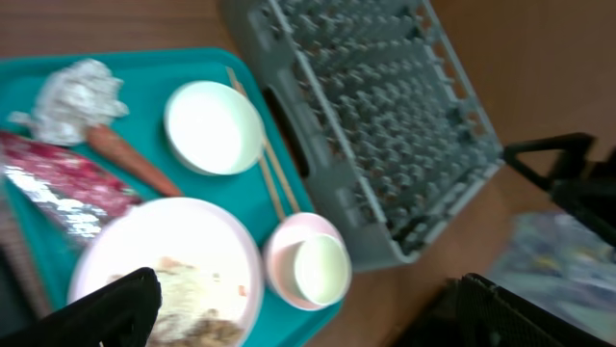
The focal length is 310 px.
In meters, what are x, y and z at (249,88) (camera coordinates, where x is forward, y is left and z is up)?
(0.468, 0.089, 0.129)

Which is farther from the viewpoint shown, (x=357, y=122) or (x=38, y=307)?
(x=357, y=122)

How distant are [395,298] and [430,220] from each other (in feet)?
0.478

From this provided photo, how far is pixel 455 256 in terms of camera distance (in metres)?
0.670

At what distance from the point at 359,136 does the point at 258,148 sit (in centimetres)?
22.7

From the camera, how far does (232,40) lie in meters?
0.489

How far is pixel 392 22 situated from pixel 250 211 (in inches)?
21.29

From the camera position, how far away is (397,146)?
2.053 ft

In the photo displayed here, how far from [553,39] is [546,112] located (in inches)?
6.61

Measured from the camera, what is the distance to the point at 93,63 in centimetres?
33.3

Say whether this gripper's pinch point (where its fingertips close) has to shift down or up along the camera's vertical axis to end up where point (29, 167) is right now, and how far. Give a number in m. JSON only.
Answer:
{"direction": "up", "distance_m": 0.040}

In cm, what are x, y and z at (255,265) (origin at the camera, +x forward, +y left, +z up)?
(38.4, 6.6, -11.2)

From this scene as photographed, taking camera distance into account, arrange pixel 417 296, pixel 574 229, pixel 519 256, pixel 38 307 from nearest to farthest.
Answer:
1. pixel 38 307
2. pixel 417 296
3. pixel 574 229
4. pixel 519 256

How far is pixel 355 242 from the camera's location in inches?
18.15

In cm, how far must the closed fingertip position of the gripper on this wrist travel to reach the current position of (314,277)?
26.4

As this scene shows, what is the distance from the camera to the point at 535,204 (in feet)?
2.729

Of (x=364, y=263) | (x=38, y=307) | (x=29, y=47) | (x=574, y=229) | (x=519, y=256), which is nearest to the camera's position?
(x=38, y=307)

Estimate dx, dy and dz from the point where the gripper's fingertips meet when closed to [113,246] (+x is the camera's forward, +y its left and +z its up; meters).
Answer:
(0.212, 0.193, -0.037)

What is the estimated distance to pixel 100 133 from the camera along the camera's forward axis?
31.6 centimetres

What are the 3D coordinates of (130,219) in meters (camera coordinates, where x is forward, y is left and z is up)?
(0.316, 0.181, -0.046)

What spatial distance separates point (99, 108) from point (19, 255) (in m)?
0.154

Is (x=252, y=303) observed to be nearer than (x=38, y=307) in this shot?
No

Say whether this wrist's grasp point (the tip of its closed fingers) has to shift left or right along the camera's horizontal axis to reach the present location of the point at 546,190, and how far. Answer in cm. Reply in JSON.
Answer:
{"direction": "right", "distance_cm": 23.1}

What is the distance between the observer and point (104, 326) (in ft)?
0.231

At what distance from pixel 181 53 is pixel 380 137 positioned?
36.8 cm

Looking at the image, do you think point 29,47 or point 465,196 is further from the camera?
point 465,196

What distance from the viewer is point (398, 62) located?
70.4 centimetres
